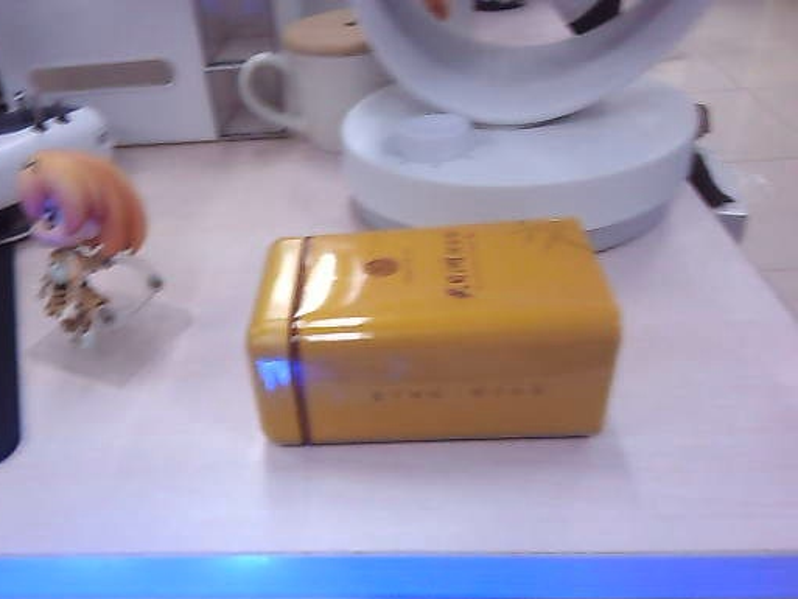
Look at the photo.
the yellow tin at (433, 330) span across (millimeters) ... 89
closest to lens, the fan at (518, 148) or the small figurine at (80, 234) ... small figurine
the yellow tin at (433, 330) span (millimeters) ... 132
